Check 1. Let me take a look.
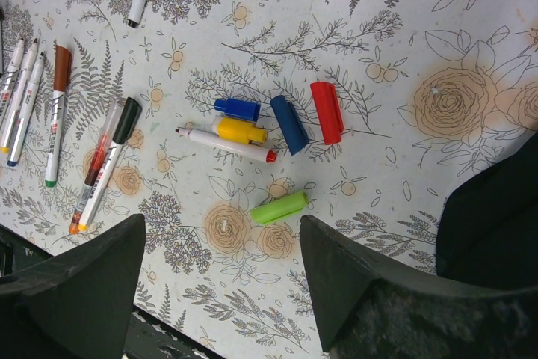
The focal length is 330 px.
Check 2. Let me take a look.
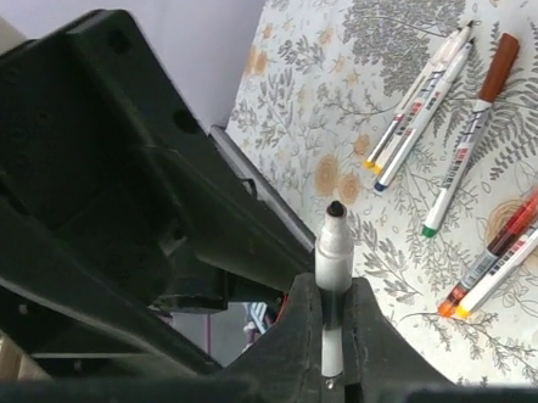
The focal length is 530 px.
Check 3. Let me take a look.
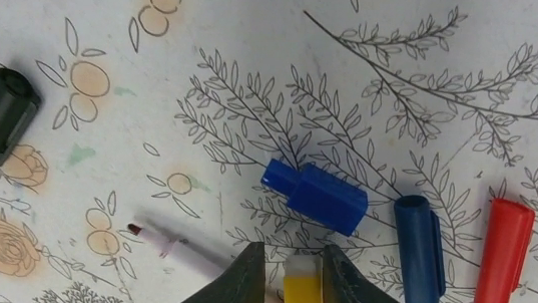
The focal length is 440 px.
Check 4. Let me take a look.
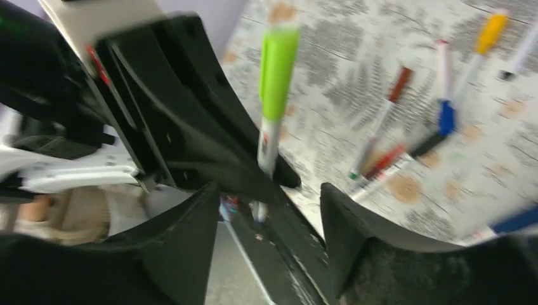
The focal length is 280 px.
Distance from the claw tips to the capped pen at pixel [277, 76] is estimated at 6.2 cm.
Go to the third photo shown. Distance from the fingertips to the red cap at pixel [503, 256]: 6.8 cm.
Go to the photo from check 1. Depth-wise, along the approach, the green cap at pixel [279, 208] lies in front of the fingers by 5.1 cm.
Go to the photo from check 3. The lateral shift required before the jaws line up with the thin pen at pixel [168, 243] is 4.6 cm left.
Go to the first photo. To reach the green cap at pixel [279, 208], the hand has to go right.
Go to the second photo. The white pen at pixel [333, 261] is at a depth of 12.1 cm.
